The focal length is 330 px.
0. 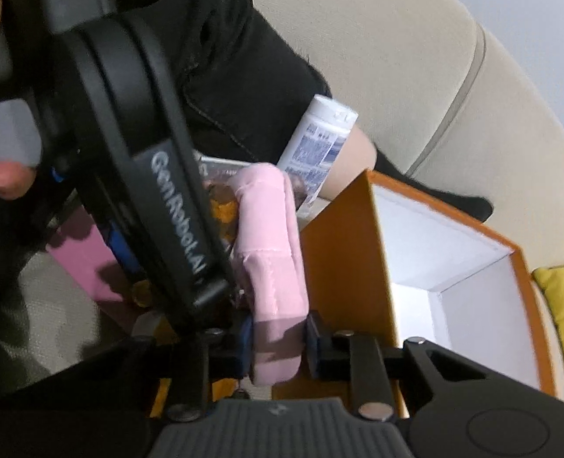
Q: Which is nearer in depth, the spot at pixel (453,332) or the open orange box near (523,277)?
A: The open orange box near (523,277)
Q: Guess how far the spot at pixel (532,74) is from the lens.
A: 19.6 in
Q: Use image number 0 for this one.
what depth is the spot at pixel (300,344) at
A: 5.1 in
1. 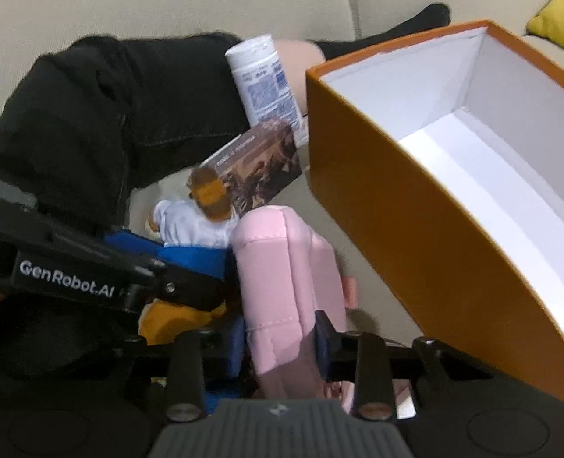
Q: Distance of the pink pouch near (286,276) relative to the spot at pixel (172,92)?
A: 7.5 in
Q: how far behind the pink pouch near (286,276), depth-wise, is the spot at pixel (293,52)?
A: 6.4 in
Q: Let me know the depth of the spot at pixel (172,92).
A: 9.4 in
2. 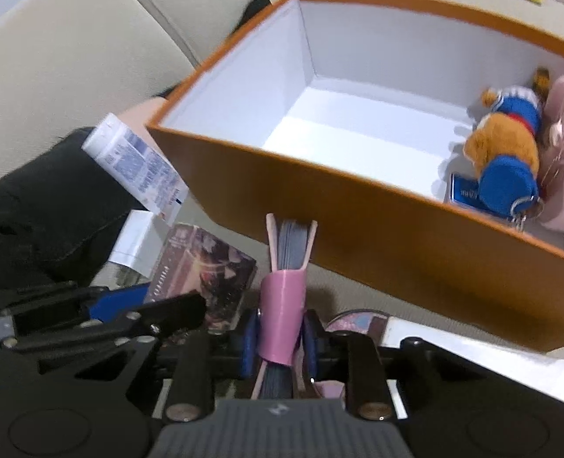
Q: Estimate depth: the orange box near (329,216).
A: 6.5 in
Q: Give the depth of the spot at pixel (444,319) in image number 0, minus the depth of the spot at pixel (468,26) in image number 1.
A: 4.1 in
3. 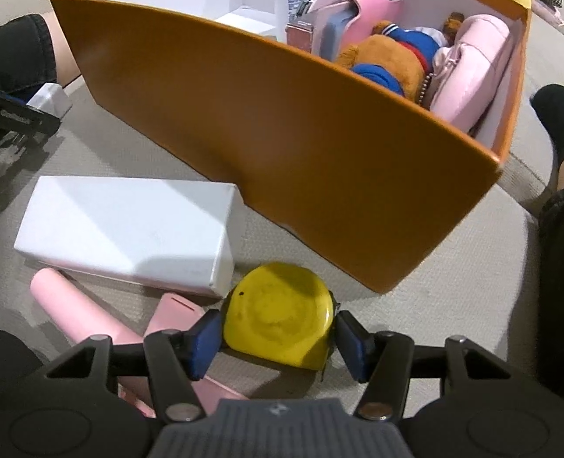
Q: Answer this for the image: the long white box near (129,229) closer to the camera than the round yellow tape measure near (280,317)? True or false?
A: False
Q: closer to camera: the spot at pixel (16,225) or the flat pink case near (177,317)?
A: The flat pink case near (177,317)
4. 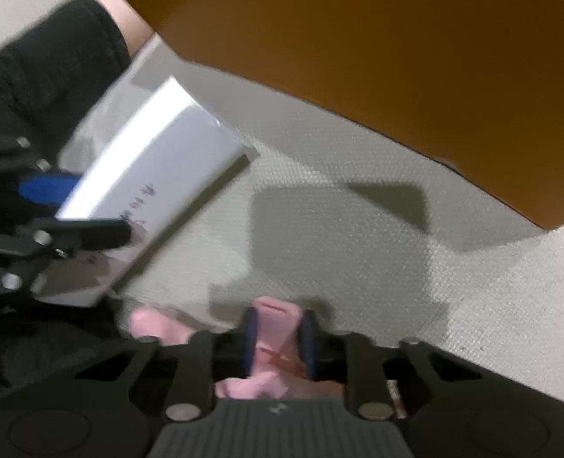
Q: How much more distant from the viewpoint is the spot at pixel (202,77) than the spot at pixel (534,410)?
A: 7.5 in
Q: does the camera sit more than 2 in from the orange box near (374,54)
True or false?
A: True
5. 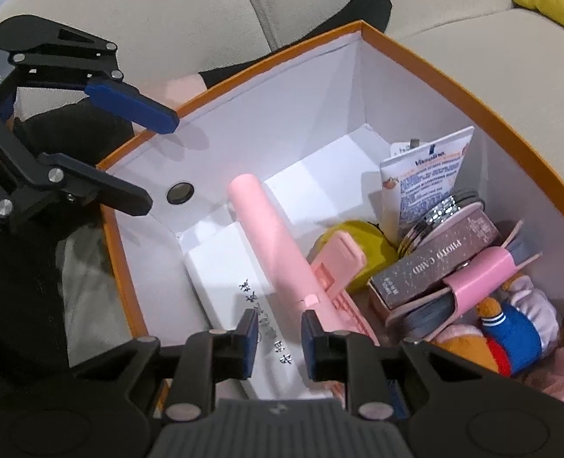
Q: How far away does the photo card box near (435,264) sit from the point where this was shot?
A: 6.3 in
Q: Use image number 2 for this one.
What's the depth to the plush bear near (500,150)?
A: 7.3 in
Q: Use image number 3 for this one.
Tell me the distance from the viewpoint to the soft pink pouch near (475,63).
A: 6.3 in
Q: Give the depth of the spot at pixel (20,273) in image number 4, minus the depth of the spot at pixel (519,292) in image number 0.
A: -5.4 in
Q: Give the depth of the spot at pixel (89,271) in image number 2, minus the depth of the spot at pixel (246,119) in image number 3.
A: 5.5 in
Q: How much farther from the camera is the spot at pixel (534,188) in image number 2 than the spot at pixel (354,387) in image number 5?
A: 4.2 in
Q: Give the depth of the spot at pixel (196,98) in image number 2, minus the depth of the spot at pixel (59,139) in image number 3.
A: -1.6 in
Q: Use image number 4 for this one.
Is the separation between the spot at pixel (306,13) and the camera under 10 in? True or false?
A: True
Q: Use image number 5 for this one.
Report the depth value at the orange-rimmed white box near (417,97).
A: 7.0 in
